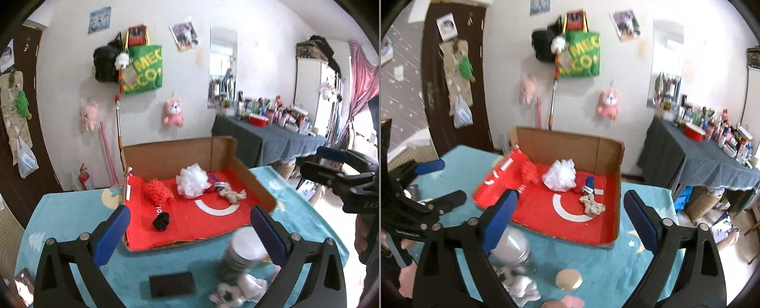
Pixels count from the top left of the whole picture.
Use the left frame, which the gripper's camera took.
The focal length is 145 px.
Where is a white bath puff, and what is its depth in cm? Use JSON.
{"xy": [192, 183], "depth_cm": 38.8}
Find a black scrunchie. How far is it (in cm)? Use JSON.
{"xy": [161, 221], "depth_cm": 30.7}
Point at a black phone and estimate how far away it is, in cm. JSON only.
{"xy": [173, 286], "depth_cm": 15.6}
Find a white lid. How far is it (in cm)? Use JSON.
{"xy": [241, 254], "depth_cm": 15.3}
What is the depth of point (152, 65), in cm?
83.1
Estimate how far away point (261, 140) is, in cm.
80.9
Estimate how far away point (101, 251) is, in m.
0.060
